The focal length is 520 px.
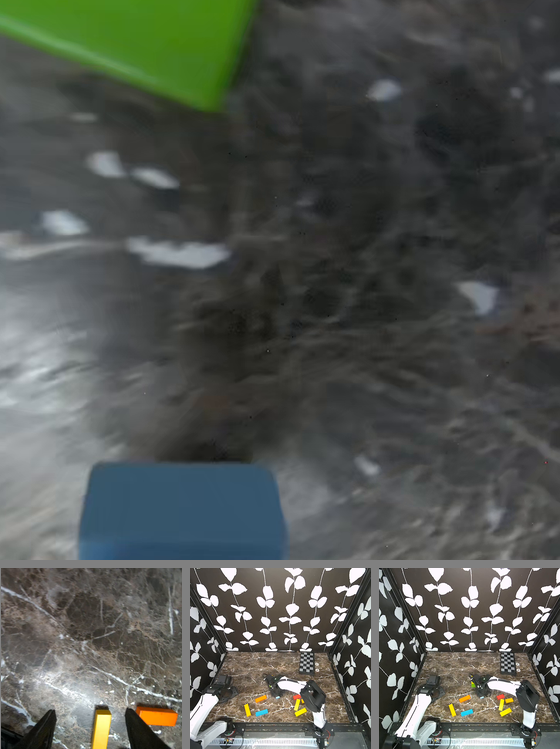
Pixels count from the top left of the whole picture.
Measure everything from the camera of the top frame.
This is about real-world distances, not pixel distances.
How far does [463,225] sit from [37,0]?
0.078 metres

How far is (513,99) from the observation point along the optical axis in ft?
0.320

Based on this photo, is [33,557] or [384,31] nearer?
[384,31]

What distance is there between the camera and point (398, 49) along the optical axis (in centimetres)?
9.2

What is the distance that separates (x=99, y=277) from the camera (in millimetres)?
95

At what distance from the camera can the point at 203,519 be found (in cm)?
7.2

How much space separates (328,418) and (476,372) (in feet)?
0.097

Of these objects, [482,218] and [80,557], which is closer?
[80,557]

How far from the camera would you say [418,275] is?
104 mm

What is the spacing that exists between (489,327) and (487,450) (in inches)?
1.04

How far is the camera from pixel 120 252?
0.094 meters

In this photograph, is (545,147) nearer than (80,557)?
No

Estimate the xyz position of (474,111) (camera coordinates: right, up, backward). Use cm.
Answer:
(3.1, 2.6, -9.7)

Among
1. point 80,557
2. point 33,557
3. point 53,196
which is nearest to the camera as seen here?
point 80,557

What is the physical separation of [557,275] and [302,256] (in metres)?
0.047

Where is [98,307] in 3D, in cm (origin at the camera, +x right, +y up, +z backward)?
(-3.6, -0.5, -9.7)

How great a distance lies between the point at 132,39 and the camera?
0.234 ft

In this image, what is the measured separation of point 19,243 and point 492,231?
0.086 m

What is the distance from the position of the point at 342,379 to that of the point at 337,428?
0.011m

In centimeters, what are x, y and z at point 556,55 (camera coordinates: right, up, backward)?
(4.3, 3.3, -9.7)

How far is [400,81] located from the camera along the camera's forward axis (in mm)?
94

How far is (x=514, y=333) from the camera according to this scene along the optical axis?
0.111 m

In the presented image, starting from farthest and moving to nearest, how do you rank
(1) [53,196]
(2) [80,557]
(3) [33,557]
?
1. (3) [33,557]
2. (1) [53,196]
3. (2) [80,557]
